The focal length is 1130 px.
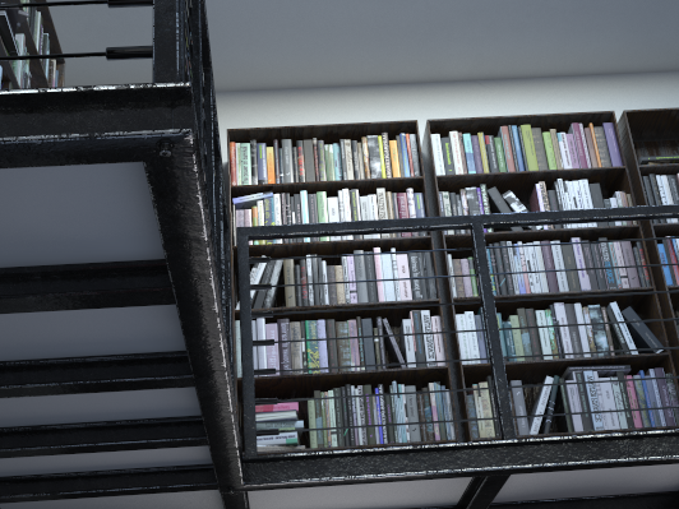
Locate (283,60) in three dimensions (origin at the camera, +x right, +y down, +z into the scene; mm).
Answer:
(-258, -902, 5205)

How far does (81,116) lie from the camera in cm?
170

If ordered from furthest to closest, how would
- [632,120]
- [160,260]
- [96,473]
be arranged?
[632,120] → [96,473] → [160,260]

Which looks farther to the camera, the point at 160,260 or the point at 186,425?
the point at 186,425

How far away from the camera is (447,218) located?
4.14m

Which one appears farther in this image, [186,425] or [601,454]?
[601,454]

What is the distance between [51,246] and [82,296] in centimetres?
12

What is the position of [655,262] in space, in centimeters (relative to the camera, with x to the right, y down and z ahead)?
(134, 3, 487)

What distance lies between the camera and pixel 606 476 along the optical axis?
4310 mm

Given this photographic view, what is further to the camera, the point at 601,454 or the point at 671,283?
the point at 671,283

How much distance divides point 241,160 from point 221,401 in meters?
2.24

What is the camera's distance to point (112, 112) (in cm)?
171

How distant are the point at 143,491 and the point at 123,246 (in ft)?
5.66

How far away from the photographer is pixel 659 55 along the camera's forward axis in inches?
213

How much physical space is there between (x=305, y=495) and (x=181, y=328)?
198cm

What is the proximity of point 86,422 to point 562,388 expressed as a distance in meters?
2.12

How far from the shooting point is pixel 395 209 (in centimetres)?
490

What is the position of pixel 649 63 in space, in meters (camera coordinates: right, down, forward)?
(1.51, -0.93, 5.47)

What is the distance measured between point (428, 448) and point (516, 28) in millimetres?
2199

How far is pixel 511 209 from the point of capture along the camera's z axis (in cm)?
495

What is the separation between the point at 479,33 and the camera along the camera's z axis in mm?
5128

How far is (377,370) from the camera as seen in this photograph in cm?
456

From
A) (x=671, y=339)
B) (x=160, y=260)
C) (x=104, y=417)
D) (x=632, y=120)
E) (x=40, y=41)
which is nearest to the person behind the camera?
(x=160, y=260)
